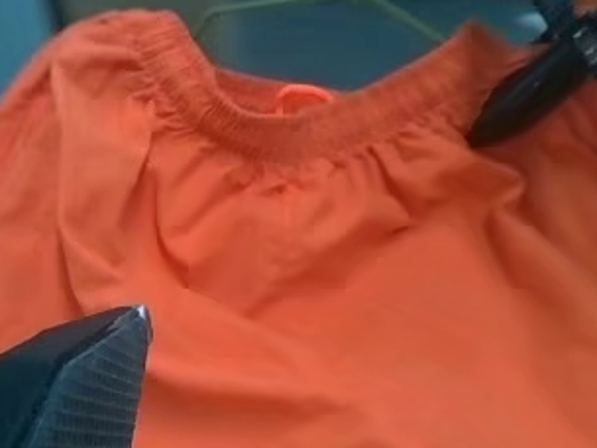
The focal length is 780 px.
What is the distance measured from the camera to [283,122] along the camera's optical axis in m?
0.39

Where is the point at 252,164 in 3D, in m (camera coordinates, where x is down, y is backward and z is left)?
(-0.030, -0.393, 0.022)

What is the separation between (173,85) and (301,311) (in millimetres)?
126

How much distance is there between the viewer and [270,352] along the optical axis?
339mm

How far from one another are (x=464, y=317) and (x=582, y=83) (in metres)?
0.12

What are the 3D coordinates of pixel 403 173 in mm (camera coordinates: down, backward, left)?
(-25, -388, -53)

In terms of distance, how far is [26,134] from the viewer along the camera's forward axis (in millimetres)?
370

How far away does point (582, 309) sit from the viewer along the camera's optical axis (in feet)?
1.14

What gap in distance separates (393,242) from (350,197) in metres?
0.03

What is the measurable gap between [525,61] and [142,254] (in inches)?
8.16

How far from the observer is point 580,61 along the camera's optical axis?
13.85 inches

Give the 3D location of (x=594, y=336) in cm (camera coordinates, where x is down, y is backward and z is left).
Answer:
(5.1, -34.0, -13.3)

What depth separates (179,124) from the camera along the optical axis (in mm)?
386

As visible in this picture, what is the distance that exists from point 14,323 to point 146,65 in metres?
0.14

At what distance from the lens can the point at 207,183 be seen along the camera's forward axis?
38.5 cm

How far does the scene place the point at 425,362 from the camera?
0.34 m

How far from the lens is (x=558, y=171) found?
1.263ft

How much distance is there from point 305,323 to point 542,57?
0.550 ft
